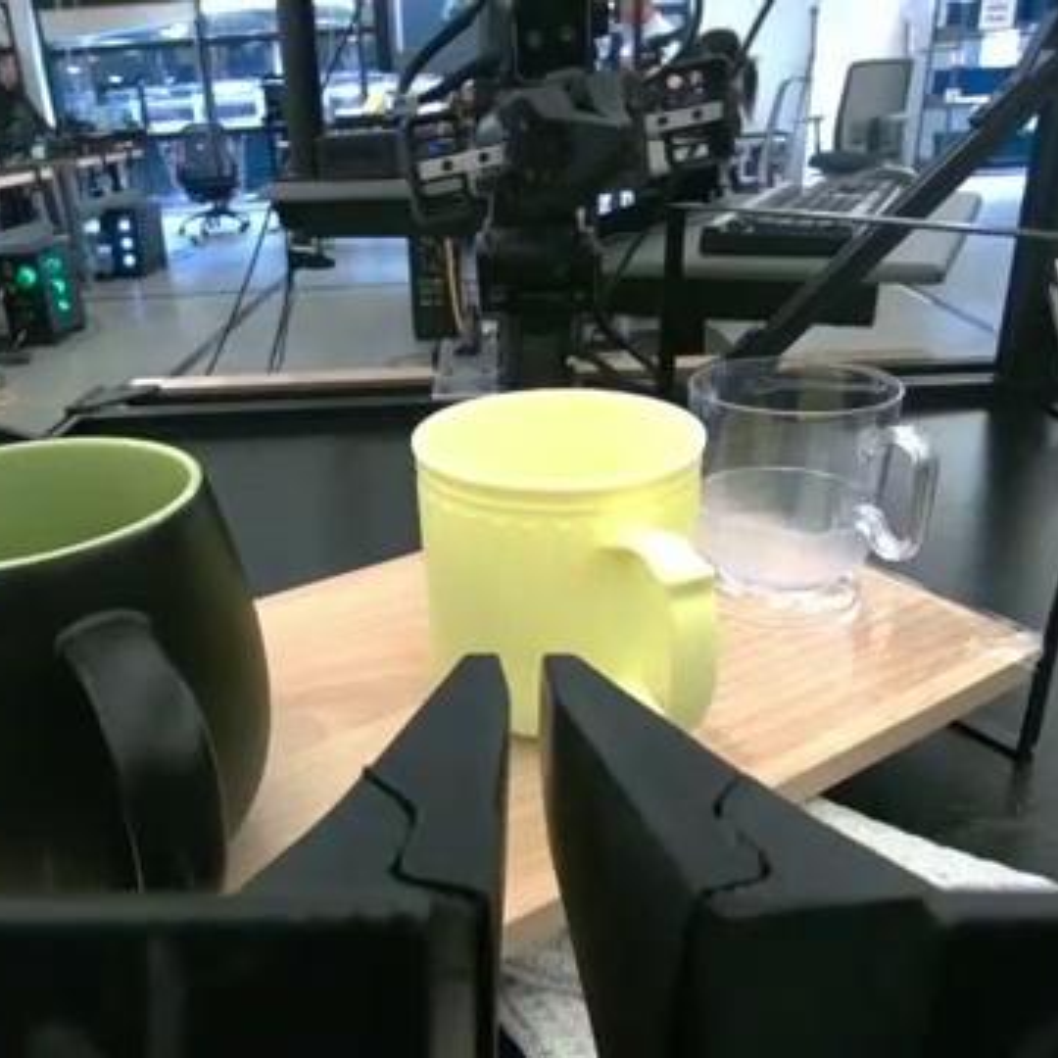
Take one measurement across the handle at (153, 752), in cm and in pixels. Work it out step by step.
Physical span ~ 1.7 cm
Edges: (112, 766), (207, 734)
Span in the image = sqrt((207 - 112)**2 + (766 - 734)**2) = 100 px
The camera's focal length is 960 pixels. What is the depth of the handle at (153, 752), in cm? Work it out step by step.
Distance from the camera = focal length * physical span / span in the image = 960 * 1.7 / 100 = 16.3 cm
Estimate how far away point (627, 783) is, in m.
0.073
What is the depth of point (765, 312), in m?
0.933
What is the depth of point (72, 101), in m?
4.779
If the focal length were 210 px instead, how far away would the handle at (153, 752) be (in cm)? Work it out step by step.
Distance from the camera = focal length * physical span / span in the image = 210 * 1.7 / 100 = 3.6 cm
